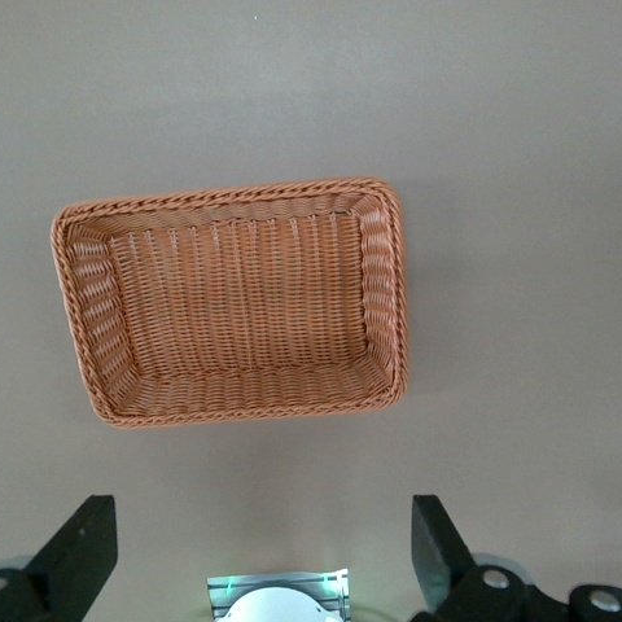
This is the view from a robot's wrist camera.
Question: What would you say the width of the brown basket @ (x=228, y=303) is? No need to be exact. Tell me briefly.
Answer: I'd estimate 0.23m.

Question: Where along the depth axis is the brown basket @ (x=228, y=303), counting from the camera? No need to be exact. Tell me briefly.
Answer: It's about 0.57m away.

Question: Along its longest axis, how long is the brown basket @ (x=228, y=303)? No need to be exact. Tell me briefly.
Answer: Maybe 0.34m.

